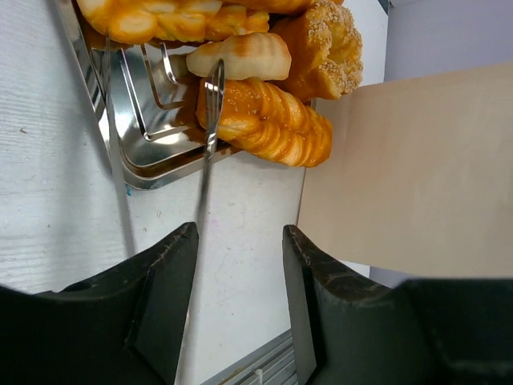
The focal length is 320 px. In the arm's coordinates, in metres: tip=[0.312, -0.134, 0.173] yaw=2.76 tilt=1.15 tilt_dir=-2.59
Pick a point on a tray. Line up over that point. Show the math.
Tray: pixel (154, 88)
Spot straight below the gripper: (83, 208)
Error right in the image: about 0.062 m
Error up in the image: about 0.104 m
Image right, in the arm's axes = (cos(yaw), sin(yaw)) = (cos(2.76), sin(2.76)) = (-0.928, 0.372)
Image up, in the arm's axes = (-sin(yaw), cos(yaw)) = (-0.372, -0.928)
Move = error right * image right + error up * image up = 0.062 * (-0.928, 0.372) + 0.104 * (-0.372, -0.928) = (-0.096, -0.073) m
New position = tip + move = (0.312, -0.134) + (-0.096, -0.073) = (0.216, -0.207) m
Distance to move = sqrt((-0.096)^2 + (-0.073)^2) = 0.121 m
Already lined up (within 0.02 m)? 0.121 >= 0.02, so no
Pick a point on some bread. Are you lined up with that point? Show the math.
Bread: pixel (264, 120)
Spot straight below the gripper: (83, 208)
Error right in the image: about 0.178 m
Error up in the image: about 0.088 m
Image right, in the arm's axes = (cos(yaw), sin(yaw)) = (cos(2.76), sin(2.76)) = (-0.928, 0.372)
Image up, in the arm's axes = (-sin(yaw), cos(yaw)) = (-0.372, -0.928)
Move = error right * image right + error up * image up = 0.178 * (-0.928, 0.372) + 0.088 * (-0.372, -0.928) = (-0.198, -0.015) m
New position = tip + move = (0.312, -0.134) + (-0.198, -0.015) = (0.114, -0.149) m
Distance to move = sqrt((-0.198)^2 + (-0.015)^2) = 0.199 m
Lined up (within 0.02 m)? 0.199 >= 0.02, so no
